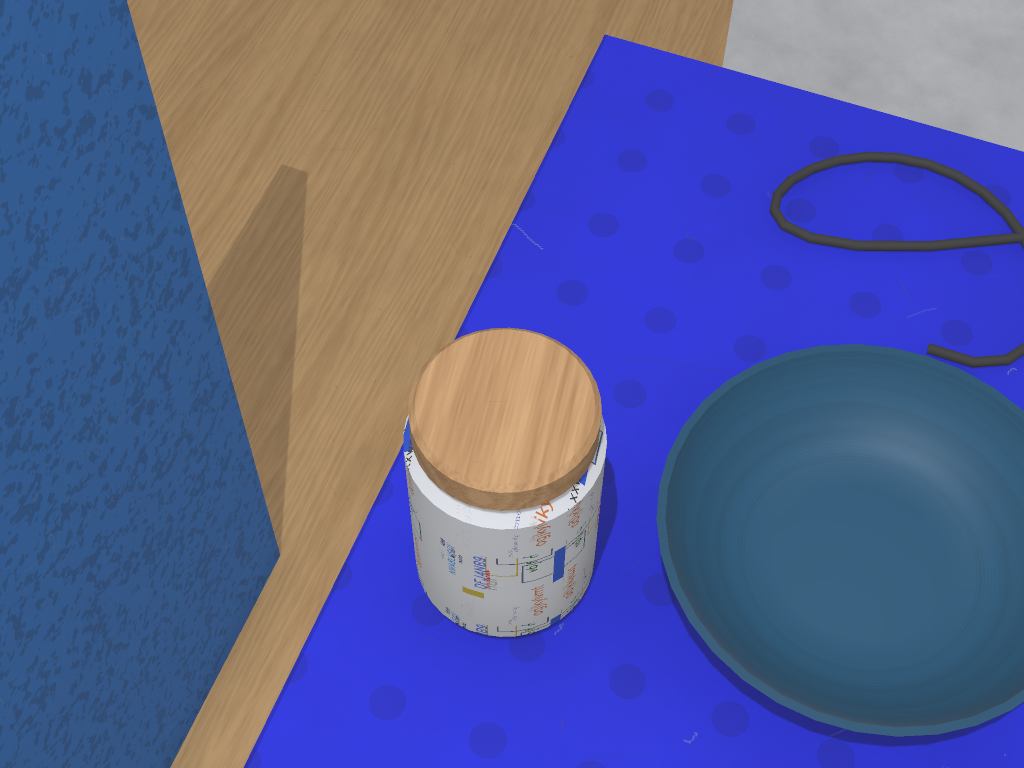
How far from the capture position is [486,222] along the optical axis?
156.0 cm

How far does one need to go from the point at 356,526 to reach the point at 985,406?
88.8cm

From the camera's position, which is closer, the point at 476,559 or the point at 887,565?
the point at 476,559

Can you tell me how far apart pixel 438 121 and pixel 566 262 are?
1.044m

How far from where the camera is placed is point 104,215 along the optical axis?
861 millimetres

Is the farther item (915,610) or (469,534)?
(915,610)

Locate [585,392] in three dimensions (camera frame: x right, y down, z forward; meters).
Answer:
(0.022, 0.003, 0.460)

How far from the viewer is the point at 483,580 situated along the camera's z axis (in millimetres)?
489

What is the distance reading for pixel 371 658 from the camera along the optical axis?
1.730ft

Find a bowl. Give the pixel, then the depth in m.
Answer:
(855, 537), 0.548 m

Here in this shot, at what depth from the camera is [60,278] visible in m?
0.836

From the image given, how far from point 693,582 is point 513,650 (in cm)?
6.5

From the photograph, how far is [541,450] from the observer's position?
1.475ft

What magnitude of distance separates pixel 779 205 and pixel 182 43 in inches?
47.11

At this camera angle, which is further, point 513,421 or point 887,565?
point 887,565

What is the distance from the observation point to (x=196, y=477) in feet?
3.657

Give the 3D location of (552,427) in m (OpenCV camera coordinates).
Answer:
(0.012, 0.013, 0.454)

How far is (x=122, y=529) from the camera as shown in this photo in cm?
101.9
